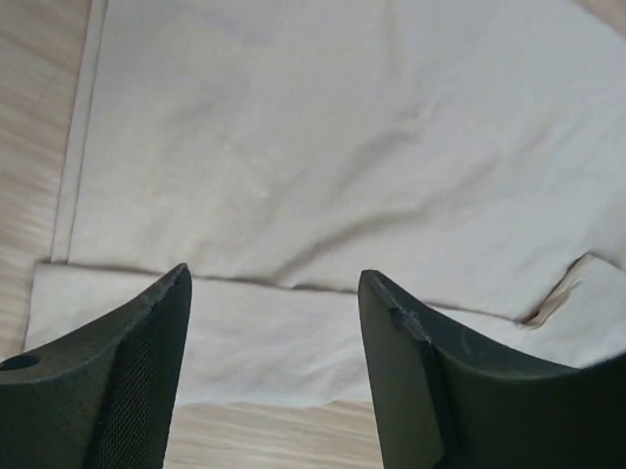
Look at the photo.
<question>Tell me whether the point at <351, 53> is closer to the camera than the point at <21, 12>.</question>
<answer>no</answer>
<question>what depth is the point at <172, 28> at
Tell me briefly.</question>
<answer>Somewhere near 9.0 in.</answer>
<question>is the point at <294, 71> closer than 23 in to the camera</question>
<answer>yes</answer>
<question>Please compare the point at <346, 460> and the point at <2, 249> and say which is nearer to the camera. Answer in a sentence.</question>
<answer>That's the point at <2, 249>.</answer>
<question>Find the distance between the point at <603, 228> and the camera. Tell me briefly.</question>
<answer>Close to 17.7 in.</answer>
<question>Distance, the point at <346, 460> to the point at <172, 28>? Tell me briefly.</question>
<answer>~15.3 in</answer>
